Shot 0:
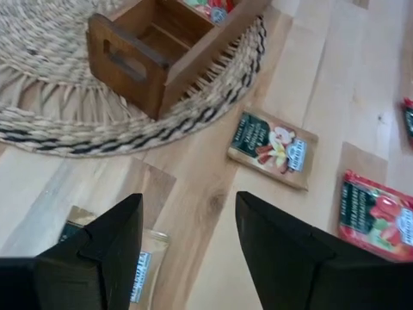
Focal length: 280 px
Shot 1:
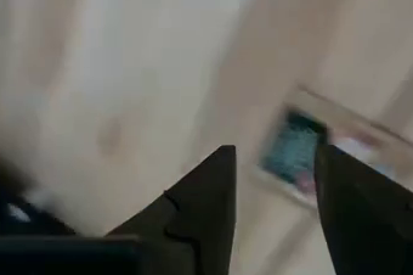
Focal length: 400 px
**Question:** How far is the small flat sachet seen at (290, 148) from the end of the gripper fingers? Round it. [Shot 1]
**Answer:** 12 cm

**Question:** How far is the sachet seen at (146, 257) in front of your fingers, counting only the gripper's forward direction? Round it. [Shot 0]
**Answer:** 6 cm

